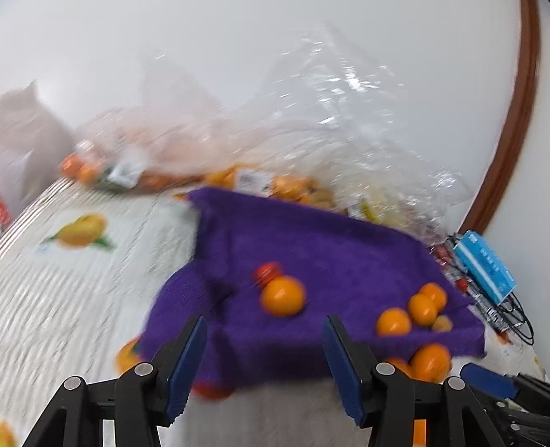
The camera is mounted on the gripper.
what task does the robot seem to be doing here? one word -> sorting
Which of these two is further from the camera: the small red fruit at (x=267, y=272), the spot at (x=130, y=314)? -> small red fruit at (x=267, y=272)
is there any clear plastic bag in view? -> yes, toward the back
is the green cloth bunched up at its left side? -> the cloth is purple, not green
